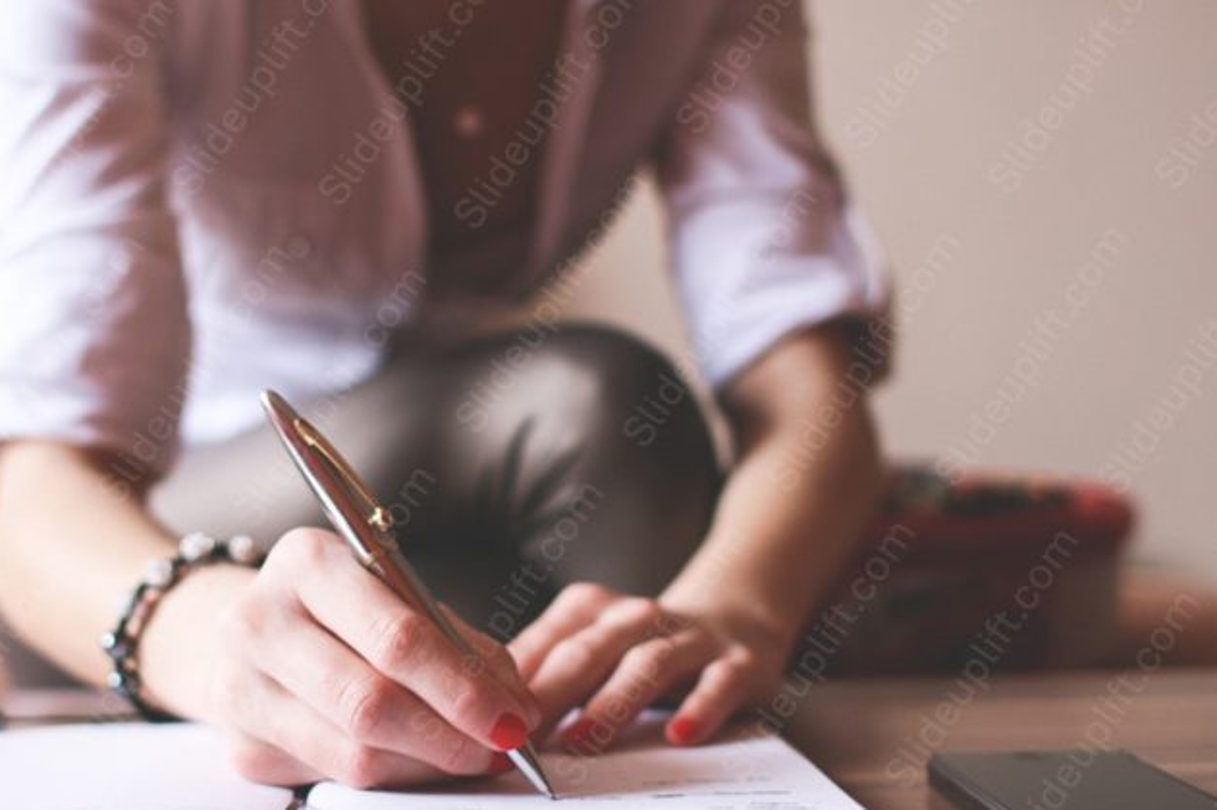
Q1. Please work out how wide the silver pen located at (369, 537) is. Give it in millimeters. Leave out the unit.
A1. 12

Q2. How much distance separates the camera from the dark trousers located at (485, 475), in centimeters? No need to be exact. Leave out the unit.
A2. 84

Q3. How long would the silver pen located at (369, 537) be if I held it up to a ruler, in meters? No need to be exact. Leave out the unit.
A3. 0.13

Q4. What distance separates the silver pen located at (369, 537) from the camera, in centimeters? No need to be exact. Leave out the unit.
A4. 56

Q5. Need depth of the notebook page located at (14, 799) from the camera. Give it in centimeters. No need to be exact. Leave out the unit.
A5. 56

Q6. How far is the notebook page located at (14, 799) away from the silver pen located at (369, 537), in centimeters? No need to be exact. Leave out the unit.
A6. 12

